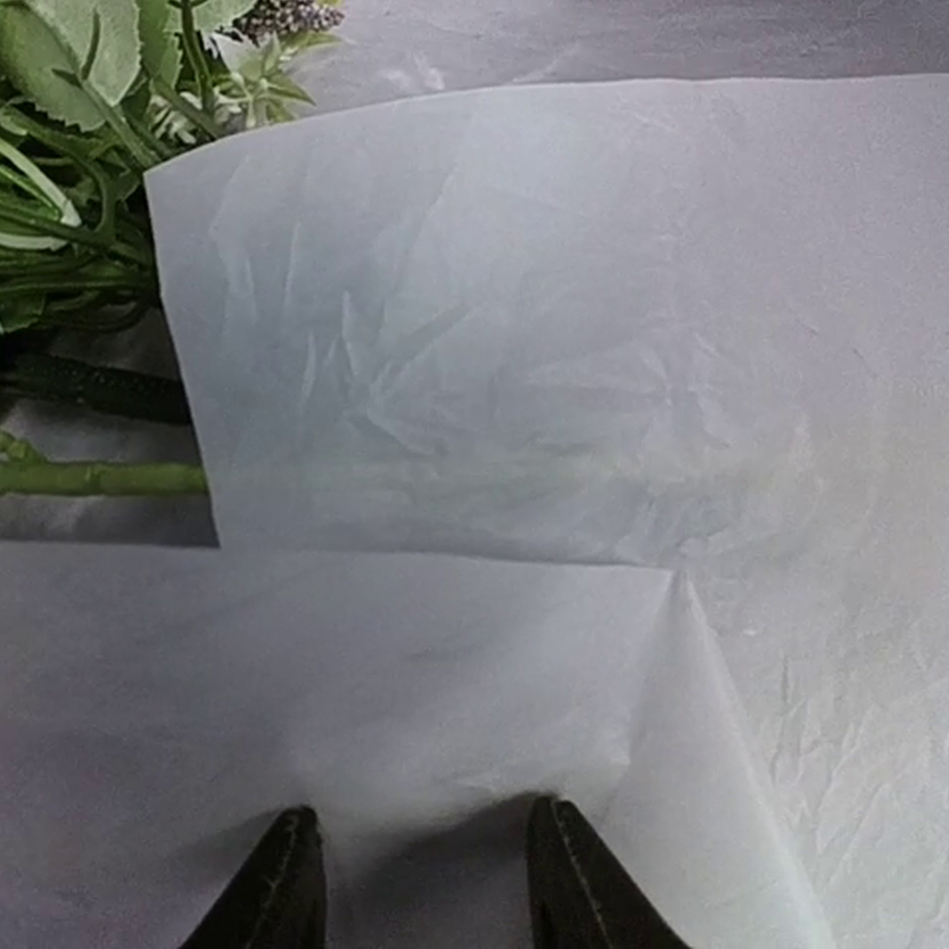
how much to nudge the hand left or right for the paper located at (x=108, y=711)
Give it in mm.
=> left 51 millimetres
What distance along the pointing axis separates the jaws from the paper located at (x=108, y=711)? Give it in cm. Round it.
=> 1 centimetre
